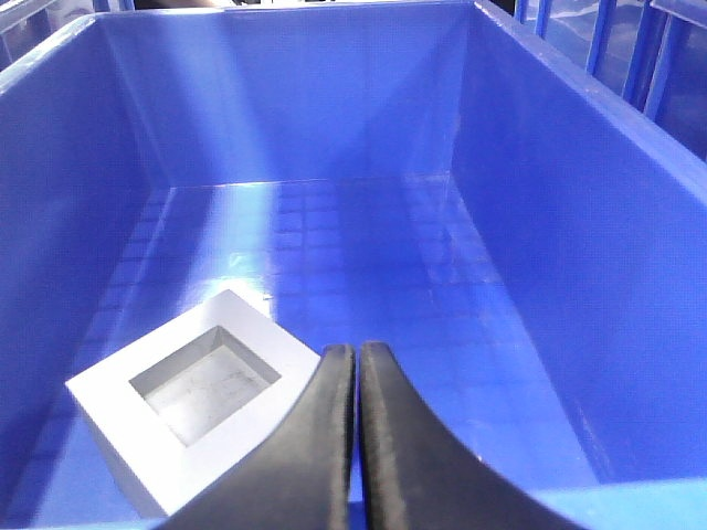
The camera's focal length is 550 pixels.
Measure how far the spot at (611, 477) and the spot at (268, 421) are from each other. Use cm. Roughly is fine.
18 centimeters.

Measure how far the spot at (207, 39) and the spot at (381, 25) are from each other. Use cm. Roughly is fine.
15 centimeters.

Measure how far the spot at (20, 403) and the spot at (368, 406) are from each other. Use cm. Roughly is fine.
29 centimeters.

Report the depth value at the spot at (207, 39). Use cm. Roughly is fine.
48 centimeters.

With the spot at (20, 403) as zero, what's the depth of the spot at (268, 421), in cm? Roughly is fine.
-8 centimeters.

